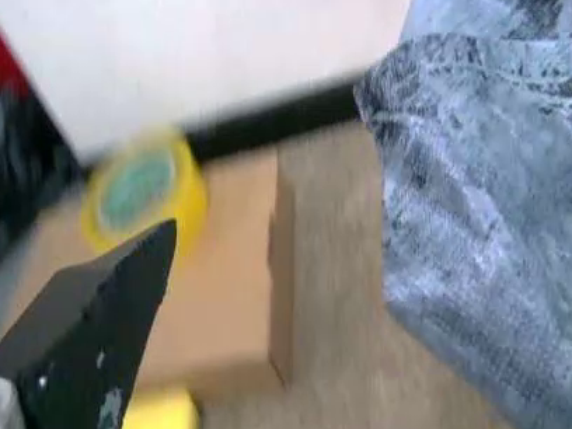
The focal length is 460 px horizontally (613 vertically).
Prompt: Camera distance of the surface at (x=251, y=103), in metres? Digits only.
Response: 0.612

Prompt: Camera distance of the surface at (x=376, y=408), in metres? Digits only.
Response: 0.390

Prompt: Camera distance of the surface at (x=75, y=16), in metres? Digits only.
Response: 0.545

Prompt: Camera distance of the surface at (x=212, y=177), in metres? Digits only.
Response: 0.527

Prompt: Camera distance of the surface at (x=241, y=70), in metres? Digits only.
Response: 0.588

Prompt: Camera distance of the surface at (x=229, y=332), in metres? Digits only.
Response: 0.413

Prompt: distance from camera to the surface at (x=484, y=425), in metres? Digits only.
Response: 0.360

